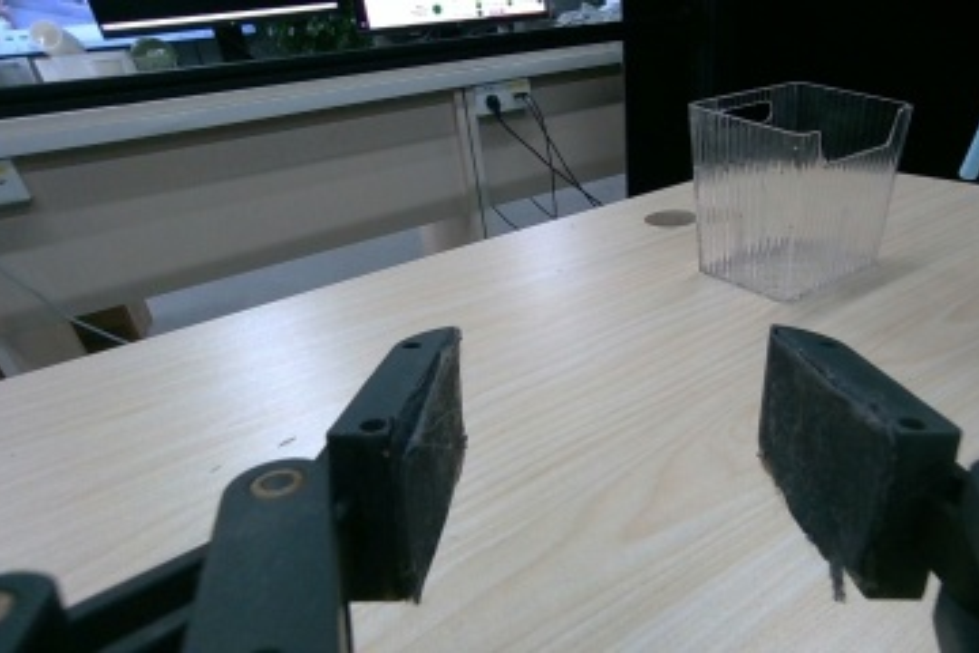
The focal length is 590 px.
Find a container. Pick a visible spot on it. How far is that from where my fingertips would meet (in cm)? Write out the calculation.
Where the fingertips would meet: at (616, 366), depth ≈ 11.4 cm
Container: at (795, 191), depth ≈ 33.3 cm
Forward = object depth − fingertip depth = 33.3 − 11.4 = 21.9 cm
Right of the fingertips ≈ 12.0 cm
Down from the fingertips ≈ -8.4 cm
Straight-line distance = √(forward² + right² + down²) = √(21.9² + 12.0² + (-8.4)²) = 26.3 cm
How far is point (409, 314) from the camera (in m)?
0.41
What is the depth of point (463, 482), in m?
0.25
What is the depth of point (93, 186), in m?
1.19
